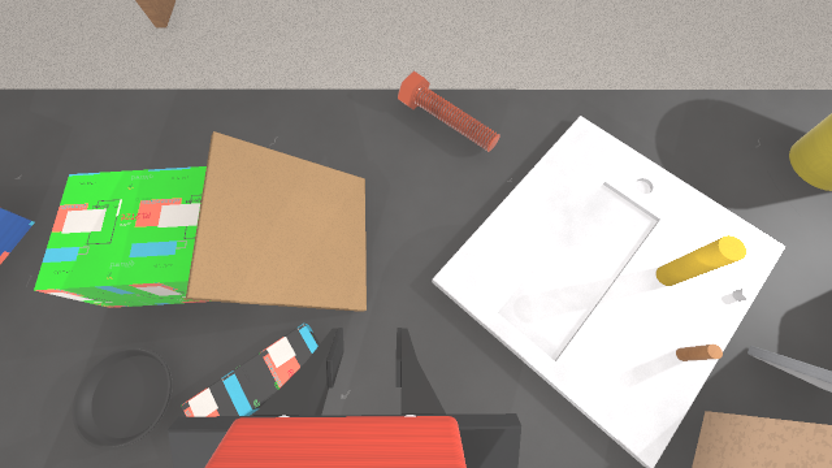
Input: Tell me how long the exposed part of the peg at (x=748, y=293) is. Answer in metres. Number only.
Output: 0.008
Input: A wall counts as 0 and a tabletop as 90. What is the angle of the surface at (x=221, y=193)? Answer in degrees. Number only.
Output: 50
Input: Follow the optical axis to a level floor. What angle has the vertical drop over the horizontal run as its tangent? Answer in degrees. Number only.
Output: 69
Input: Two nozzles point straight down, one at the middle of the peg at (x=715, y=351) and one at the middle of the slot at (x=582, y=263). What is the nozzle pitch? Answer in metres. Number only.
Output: 0.080
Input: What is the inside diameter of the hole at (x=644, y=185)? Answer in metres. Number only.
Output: 0.013
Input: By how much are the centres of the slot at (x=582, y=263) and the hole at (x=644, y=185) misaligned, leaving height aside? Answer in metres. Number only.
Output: 0.081
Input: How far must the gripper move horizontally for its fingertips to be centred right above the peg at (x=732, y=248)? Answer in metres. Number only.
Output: 0.196
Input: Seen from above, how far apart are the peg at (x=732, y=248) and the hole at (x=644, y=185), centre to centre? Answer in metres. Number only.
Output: 0.069
